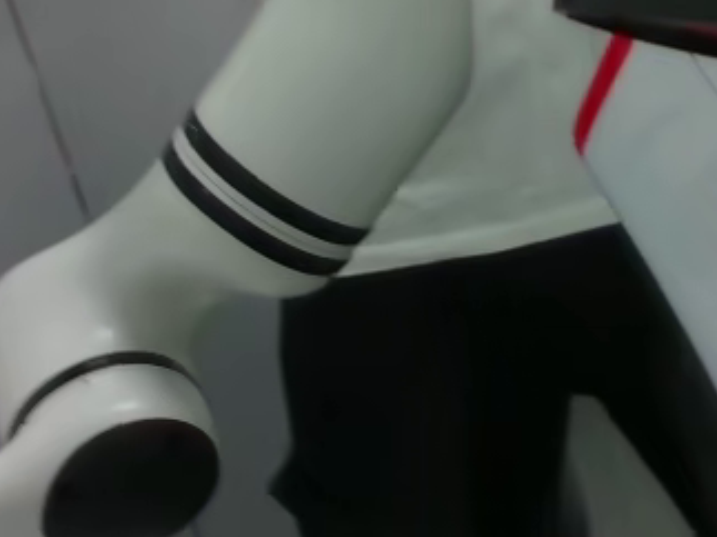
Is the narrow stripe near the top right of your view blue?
No, it's red.
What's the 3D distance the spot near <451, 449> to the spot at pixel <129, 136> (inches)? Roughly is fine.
The distance is about 15 in.
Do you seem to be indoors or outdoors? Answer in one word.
Indoors
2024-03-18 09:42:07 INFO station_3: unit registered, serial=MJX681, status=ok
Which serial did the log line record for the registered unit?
The log line recorded the serial MJX681.
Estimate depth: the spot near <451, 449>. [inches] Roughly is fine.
36 in or so.
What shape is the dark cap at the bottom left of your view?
The dark cap is round.
